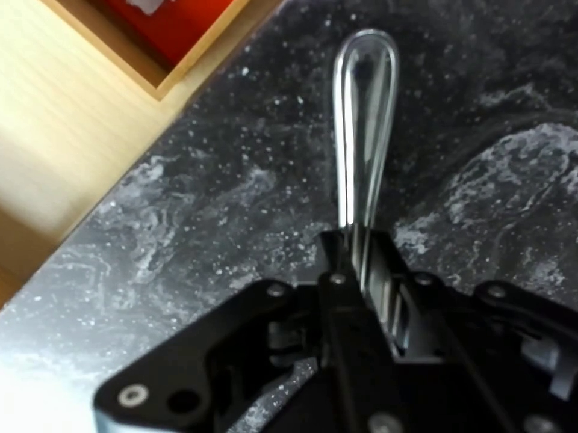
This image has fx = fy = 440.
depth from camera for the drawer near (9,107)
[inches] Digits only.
11.4
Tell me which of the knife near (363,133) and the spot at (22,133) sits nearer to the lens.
knife near (363,133)
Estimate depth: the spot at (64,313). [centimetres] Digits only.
18.4
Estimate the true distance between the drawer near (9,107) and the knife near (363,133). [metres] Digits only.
0.255
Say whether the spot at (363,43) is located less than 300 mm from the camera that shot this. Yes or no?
Yes.
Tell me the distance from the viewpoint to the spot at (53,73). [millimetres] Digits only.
284
